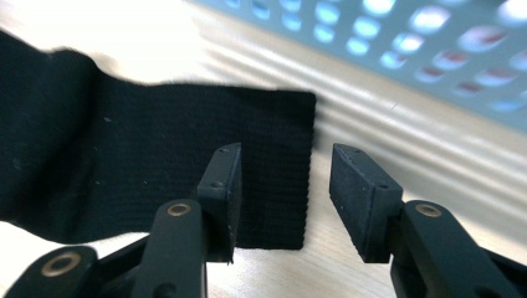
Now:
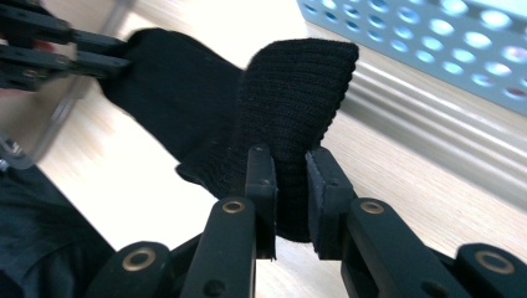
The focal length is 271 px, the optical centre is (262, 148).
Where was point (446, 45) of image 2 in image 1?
[386, 30]
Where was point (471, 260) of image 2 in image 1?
on the gripper
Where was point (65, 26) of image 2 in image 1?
out of view
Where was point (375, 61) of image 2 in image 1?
[298, 56]
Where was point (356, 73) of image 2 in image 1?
[275, 74]
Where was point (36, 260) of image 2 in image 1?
out of view
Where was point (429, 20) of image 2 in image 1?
out of view
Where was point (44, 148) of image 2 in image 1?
out of view
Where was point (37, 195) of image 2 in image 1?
out of view
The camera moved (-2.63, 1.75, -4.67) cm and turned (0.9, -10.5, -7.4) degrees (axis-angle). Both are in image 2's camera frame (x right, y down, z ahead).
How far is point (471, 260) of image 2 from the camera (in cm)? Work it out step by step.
In image 1: it moves with the camera, so can't triangulate
Depth by eye: about 5.3 cm
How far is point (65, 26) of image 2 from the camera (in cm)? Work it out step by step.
In image 1: out of view, so can't triangulate
Depth by eye: about 20.7 cm
